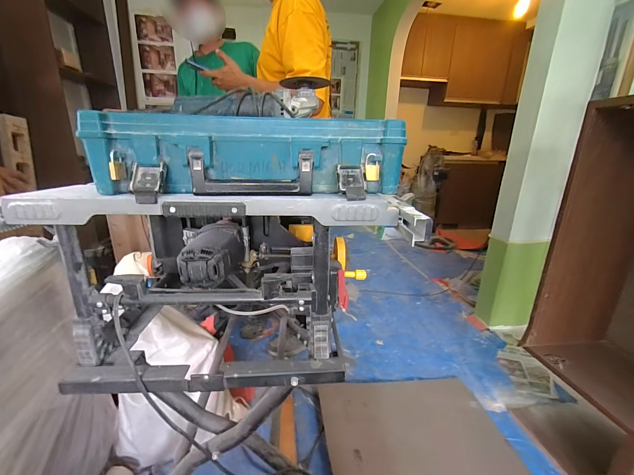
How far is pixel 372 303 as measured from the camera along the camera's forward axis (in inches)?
70.81

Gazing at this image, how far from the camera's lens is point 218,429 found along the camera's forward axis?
0.56m

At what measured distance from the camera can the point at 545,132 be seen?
123.3 cm

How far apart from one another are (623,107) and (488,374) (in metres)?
1.08

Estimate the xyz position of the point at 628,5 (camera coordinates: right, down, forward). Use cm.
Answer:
(117.3, -87.7, 107.8)

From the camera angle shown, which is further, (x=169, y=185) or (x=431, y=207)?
(x=431, y=207)

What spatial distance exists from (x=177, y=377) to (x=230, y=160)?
36.0cm

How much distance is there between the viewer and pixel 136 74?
2.08 metres

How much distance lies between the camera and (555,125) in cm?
121.3

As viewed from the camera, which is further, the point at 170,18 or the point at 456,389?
the point at 170,18

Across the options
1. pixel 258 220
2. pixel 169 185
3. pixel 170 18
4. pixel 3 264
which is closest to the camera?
pixel 169 185

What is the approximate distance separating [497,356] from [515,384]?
5.72 inches

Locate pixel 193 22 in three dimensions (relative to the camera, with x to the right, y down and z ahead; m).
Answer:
(-0.539, -0.936, 1.242)

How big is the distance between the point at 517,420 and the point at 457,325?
58.7 cm

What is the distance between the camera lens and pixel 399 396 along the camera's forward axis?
1.12 m

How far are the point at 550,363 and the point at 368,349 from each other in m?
0.71

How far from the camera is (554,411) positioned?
3.575 ft

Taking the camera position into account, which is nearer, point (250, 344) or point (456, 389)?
point (456, 389)

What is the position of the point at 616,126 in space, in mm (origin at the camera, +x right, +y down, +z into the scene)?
(788, -292, 753)

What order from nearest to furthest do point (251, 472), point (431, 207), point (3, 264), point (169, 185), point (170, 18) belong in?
point (169, 185), point (3, 264), point (251, 472), point (170, 18), point (431, 207)

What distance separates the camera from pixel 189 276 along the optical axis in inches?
21.63

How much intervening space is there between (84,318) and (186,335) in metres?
0.39

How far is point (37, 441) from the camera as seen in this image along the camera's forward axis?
50.5 cm
